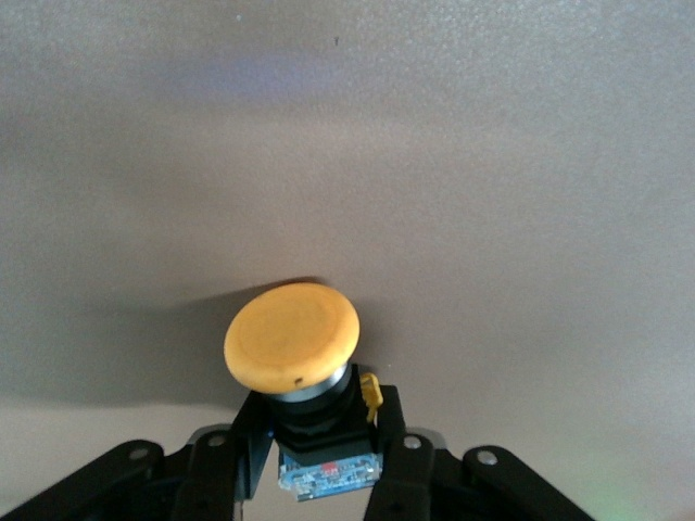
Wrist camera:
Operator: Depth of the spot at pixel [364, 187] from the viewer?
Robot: 4.7in
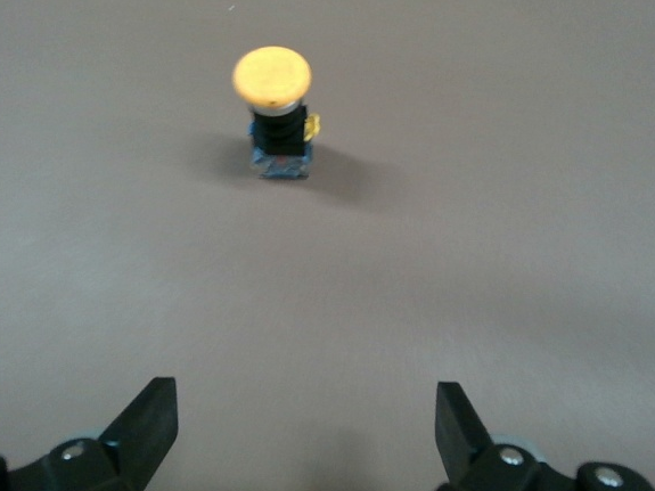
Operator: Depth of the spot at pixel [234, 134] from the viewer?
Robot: 11.7in
